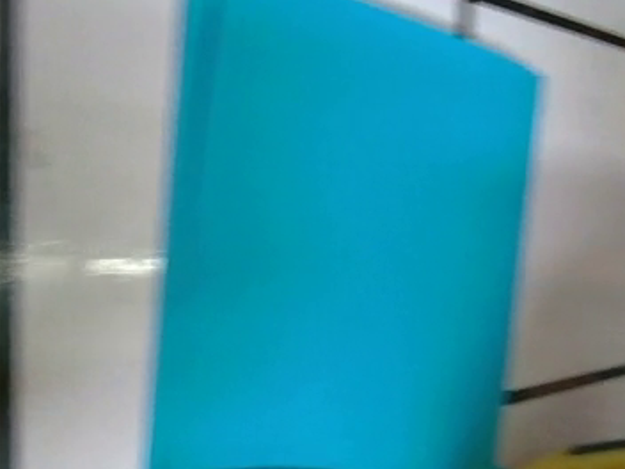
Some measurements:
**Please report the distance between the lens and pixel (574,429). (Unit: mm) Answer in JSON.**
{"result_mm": 200}

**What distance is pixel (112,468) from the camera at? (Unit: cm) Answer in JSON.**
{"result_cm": 11.8}

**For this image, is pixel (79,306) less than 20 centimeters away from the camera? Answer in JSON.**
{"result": true}

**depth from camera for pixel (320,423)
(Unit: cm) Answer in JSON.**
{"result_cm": 14.4}

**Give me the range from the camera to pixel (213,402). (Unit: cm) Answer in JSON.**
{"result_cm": 12.9}

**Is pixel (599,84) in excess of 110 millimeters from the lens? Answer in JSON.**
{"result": true}

